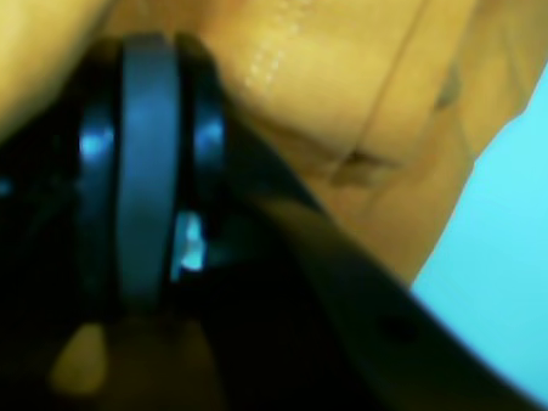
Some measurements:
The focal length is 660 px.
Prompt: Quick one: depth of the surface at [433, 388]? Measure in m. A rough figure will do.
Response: 0.06 m

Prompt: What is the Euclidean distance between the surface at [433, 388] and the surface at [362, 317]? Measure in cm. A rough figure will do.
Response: 1 cm

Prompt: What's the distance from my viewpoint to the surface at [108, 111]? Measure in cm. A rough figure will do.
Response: 9 cm

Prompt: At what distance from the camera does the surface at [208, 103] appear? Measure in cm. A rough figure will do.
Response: 10 cm

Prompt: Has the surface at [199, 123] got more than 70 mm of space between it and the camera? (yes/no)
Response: yes

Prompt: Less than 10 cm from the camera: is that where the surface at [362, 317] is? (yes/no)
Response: yes

